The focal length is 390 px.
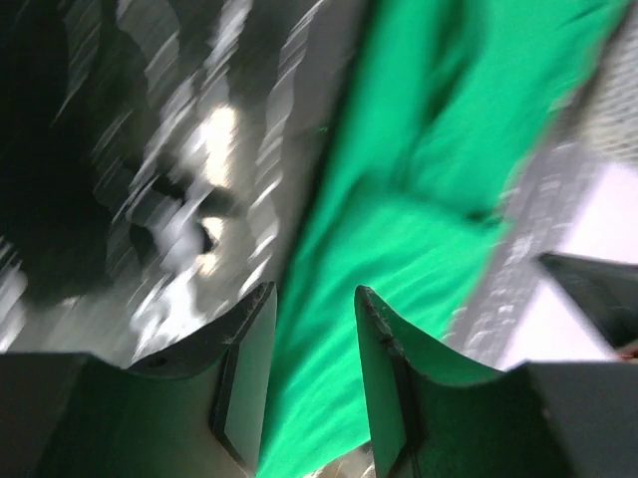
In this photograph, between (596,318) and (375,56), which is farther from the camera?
(596,318)

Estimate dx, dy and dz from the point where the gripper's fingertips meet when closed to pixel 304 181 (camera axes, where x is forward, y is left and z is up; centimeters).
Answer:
(1.4, 0.5, 4.5)

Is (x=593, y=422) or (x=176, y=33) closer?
(x=593, y=422)

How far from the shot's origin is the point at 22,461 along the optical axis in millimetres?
29

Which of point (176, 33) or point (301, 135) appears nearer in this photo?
point (176, 33)

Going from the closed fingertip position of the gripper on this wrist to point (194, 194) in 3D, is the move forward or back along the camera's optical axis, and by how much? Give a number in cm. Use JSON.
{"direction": "back", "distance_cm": 1.9}

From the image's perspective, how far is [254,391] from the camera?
10.1 centimetres

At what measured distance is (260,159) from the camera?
14.2 cm

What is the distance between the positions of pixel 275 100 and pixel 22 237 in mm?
86

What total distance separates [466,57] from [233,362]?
7.52 inches

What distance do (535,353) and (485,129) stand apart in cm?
70.1

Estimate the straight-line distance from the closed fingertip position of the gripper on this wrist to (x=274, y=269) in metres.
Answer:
0.033

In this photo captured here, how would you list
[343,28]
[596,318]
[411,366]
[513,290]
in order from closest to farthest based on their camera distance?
[411,366] < [343,28] < [596,318] < [513,290]

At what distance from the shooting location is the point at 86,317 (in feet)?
0.407

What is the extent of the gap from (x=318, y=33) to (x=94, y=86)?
7.5 cm

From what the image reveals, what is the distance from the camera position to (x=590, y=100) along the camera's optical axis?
376mm

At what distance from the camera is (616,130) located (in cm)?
39.0

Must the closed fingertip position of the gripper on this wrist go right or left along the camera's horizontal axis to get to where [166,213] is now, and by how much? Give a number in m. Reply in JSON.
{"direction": "left", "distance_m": 0.048}

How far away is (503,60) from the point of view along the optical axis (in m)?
0.222

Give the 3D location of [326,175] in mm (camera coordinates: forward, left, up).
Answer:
(169, -3, 29)

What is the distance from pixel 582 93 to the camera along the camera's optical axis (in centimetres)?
34.9

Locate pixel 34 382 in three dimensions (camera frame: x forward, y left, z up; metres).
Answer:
(0.033, 0.024, -0.012)

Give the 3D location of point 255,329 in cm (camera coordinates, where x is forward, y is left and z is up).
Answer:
(10.0, 1.7, -2.2)

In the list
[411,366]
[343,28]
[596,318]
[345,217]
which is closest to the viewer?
[411,366]

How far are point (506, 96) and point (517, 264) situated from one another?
288 millimetres

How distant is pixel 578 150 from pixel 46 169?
0.495 metres

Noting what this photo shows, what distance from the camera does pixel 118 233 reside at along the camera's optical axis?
11.9cm
